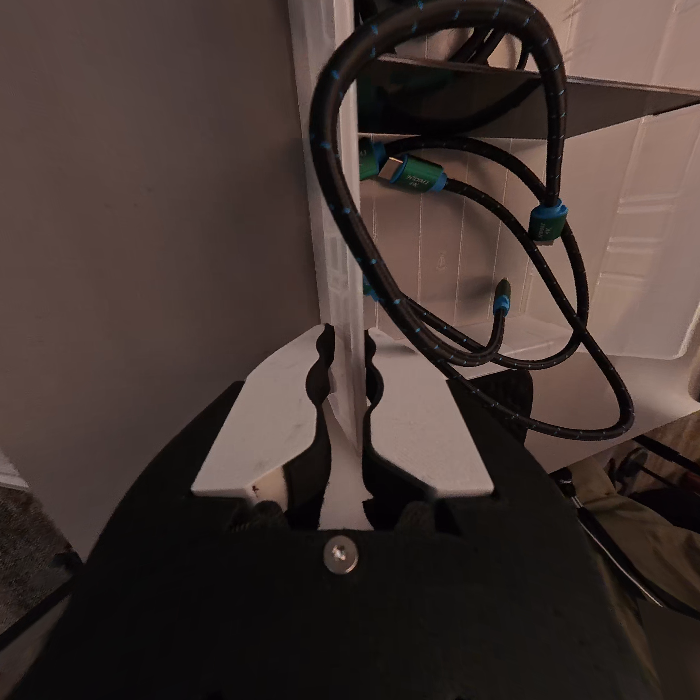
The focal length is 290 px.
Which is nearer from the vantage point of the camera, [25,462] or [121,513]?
[121,513]

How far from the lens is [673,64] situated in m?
0.18

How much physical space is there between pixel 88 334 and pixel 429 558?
193mm

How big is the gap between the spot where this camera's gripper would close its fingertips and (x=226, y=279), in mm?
83

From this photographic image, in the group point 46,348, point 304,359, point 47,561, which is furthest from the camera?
point 47,561

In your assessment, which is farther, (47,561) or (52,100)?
(47,561)

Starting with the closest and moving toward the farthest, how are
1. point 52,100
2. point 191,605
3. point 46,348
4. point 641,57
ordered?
point 191,605
point 52,100
point 46,348
point 641,57

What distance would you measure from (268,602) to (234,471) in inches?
1.13

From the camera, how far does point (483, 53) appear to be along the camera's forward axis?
0.536 feet

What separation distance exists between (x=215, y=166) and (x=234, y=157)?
11 mm

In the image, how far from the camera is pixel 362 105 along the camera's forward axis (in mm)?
128

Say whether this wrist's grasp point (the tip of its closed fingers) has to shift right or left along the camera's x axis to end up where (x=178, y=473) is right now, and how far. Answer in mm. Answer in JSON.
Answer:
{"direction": "left", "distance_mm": 39}

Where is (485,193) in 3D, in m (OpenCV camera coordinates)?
(0.096, -0.111, 0.207)

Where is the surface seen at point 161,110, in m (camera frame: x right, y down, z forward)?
(-0.088, -0.112, 0.137)

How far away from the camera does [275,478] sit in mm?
66

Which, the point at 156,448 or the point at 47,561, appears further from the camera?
the point at 47,561

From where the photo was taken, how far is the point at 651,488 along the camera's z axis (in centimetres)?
222.6

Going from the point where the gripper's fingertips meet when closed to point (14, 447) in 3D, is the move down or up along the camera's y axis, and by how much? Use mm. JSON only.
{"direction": "down", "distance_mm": 64}

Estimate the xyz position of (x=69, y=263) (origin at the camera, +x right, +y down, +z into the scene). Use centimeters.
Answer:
(-13.9, -4.3, 14.5)

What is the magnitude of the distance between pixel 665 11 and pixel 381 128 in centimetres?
19.5

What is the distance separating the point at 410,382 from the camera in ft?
0.31

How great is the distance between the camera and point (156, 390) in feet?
0.59

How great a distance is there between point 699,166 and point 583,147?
0.237 ft

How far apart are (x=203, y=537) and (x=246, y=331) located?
0.472 ft

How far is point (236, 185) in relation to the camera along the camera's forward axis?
0.516ft

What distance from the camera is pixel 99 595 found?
1.91 inches

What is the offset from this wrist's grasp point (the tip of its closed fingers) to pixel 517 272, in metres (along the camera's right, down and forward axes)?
(0.140, -0.055, 0.100)
